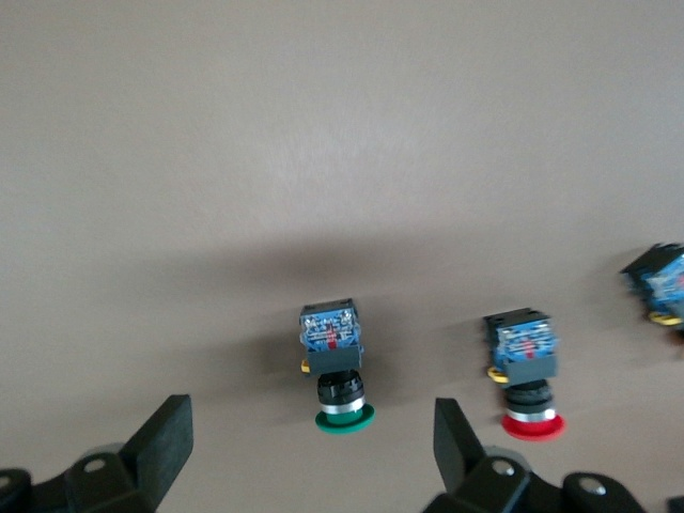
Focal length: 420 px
What distance along the pointing axis separates the jaws from the green button at column 342, row 369?
1. 14.9 cm
2. 9.0 cm
3. 5.4 cm
4. 24.8 cm
2
Could you tell me how far to the left or right the green button at column 342, row 369 is from the fingers?
right by 1.0 cm
